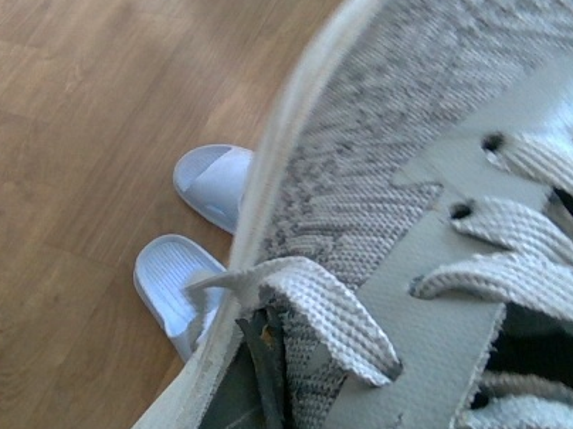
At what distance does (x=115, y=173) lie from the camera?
2.335 ft

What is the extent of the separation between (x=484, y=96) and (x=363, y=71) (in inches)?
0.93

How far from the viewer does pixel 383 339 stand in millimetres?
74

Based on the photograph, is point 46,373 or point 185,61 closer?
point 46,373

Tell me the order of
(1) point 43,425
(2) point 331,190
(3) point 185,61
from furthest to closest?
1. (3) point 185,61
2. (1) point 43,425
3. (2) point 331,190

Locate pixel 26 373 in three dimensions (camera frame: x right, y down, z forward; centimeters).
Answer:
(-28.2, 17.3, 59.0)

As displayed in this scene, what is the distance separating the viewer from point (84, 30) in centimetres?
86.4

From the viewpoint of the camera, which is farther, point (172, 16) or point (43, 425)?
point (172, 16)

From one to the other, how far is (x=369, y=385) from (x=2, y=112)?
846mm

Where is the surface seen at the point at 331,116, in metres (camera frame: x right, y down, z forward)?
(0.009, -0.019, 0.112)

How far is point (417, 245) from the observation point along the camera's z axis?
87mm

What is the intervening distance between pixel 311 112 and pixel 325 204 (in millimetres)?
22

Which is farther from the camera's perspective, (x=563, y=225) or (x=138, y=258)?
(x=138, y=258)

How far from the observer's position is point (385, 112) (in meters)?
0.112

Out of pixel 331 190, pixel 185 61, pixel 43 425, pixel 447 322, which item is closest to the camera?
pixel 447 322

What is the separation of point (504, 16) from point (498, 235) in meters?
0.061

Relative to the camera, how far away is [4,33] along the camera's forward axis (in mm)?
881

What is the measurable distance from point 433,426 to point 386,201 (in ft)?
0.133

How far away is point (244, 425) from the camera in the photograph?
68 millimetres

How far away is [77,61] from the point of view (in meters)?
0.826

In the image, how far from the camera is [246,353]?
79 millimetres

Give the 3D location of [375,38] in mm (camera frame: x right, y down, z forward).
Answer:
(18, -36, 119)

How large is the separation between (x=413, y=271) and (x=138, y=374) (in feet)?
1.813
